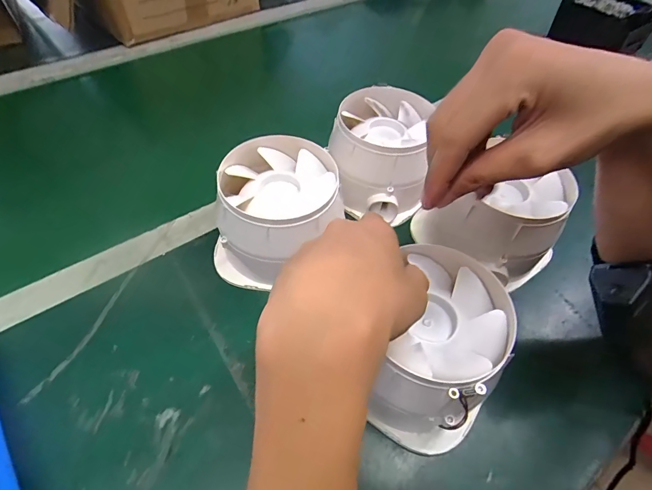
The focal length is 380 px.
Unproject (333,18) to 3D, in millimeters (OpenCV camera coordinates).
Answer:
(17, -524, 880)

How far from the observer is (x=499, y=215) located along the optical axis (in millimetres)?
337

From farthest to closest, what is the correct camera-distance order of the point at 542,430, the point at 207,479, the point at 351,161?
the point at 351,161, the point at 542,430, the point at 207,479

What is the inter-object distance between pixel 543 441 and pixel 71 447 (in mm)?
381

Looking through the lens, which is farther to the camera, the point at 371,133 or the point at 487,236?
the point at 371,133

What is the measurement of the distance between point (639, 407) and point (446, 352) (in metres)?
0.194

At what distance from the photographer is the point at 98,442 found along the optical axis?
0.296m

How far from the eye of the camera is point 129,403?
0.316 metres

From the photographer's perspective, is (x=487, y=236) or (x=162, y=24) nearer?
(x=487, y=236)

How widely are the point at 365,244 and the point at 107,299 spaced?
30.4cm

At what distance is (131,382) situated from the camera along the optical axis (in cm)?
32.5

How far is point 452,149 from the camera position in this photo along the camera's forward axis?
8.00 inches

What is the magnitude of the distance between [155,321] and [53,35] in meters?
0.764

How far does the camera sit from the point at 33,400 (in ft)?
1.025

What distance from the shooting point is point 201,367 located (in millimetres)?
338

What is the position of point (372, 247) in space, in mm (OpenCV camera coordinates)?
(24, 1, 196)

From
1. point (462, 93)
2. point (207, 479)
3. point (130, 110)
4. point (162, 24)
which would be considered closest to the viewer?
point (462, 93)

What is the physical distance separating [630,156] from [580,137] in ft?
0.180

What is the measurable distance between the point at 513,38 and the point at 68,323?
16.25 inches

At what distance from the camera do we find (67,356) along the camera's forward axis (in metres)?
0.337

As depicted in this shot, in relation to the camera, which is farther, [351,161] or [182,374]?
[351,161]

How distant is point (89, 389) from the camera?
0.321 meters

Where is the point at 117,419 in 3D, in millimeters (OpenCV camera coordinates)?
(-169, 141, 308)
